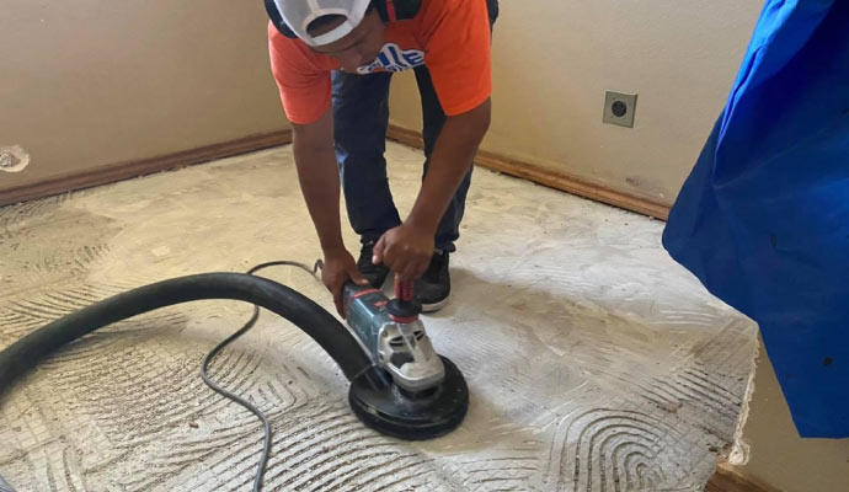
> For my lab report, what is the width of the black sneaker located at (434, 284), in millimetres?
100
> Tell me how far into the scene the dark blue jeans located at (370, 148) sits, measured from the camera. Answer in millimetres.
2241
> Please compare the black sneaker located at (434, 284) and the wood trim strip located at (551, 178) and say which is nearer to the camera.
black sneaker
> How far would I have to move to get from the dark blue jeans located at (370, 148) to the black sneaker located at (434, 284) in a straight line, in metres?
0.431
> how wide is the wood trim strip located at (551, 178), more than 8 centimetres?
no
